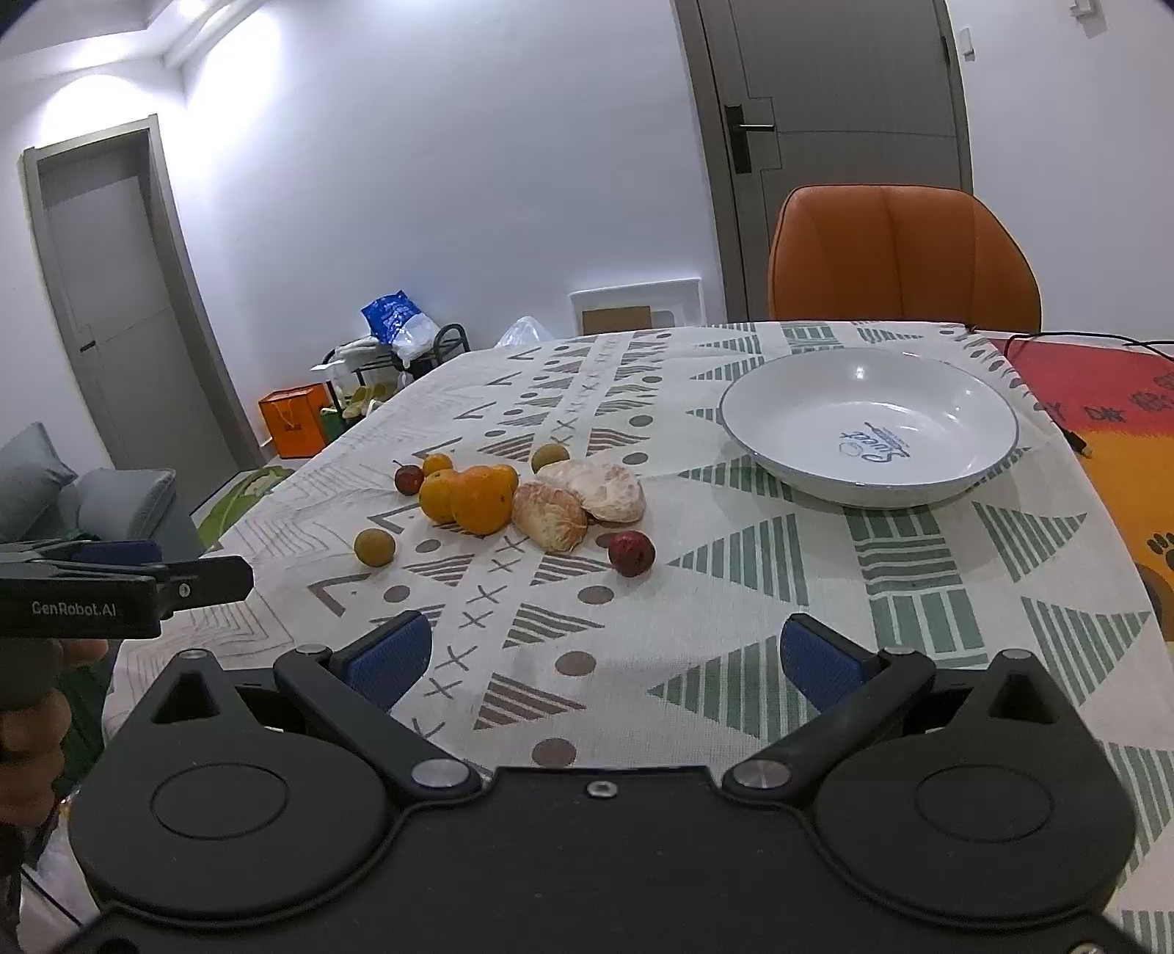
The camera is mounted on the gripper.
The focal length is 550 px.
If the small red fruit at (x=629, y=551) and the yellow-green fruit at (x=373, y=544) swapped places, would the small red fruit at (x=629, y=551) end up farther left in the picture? yes
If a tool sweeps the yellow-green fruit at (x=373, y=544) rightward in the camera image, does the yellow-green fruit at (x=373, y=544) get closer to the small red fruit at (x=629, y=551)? yes
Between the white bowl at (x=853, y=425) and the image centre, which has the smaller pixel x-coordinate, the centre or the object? the centre
